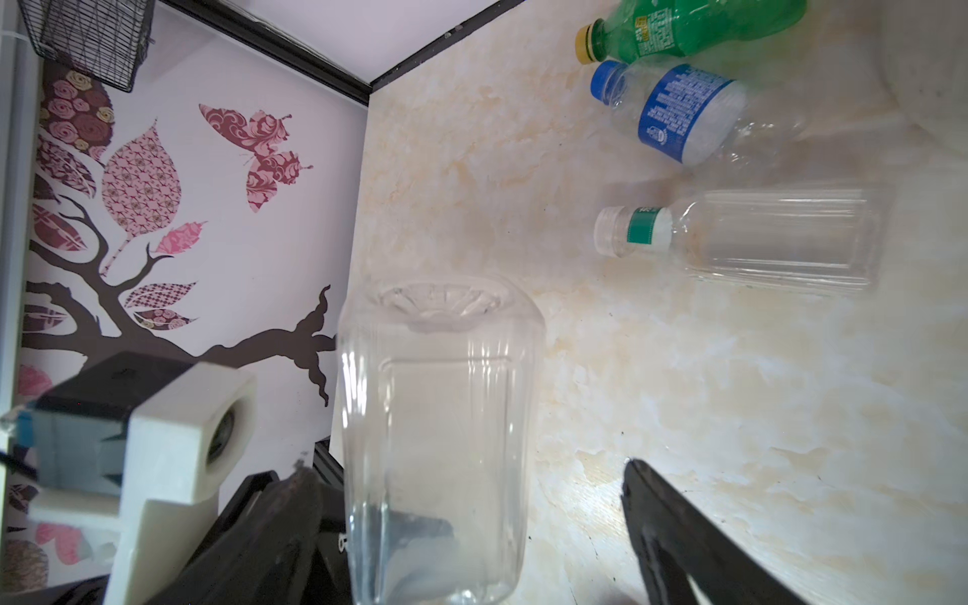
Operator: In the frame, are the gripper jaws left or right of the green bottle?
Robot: Left
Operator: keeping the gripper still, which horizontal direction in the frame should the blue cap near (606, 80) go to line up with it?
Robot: Left
